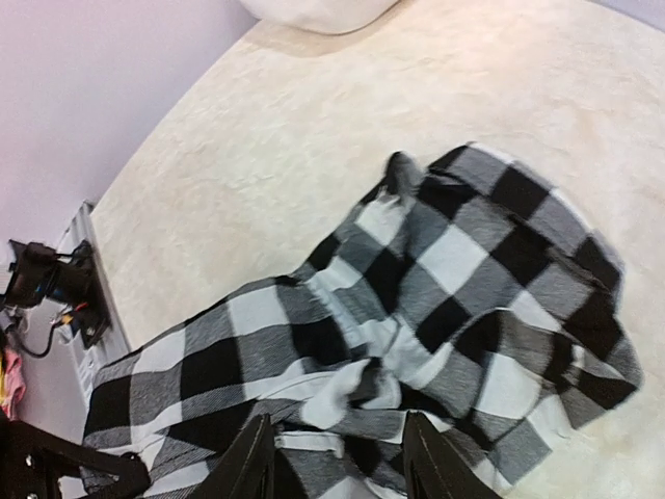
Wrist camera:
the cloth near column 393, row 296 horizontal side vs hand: right
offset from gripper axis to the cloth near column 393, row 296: right: 41 millimeters, then down: 47 millimeters
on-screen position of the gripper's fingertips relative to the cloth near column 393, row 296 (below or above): below
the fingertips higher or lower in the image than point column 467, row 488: higher
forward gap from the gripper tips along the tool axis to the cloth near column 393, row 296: 146 millimeters
